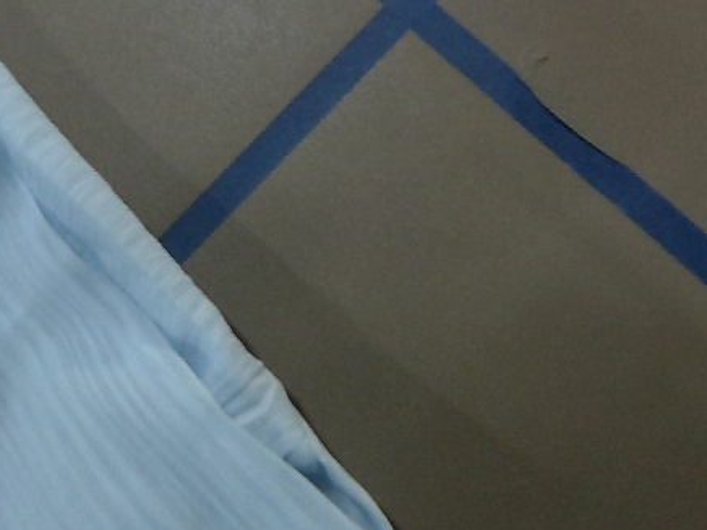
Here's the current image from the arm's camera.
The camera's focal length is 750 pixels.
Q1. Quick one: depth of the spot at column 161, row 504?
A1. Approximately 18.8 centimetres

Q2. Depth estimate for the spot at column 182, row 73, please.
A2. Approximately 21.2 centimetres

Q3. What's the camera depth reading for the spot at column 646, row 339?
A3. Approximately 18.3 centimetres

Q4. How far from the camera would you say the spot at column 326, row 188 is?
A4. Approximately 20.1 centimetres

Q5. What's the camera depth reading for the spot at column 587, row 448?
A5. Approximately 18.3 centimetres

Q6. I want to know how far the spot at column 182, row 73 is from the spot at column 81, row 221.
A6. Approximately 5.2 centimetres

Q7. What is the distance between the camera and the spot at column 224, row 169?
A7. Approximately 20.6 centimetres

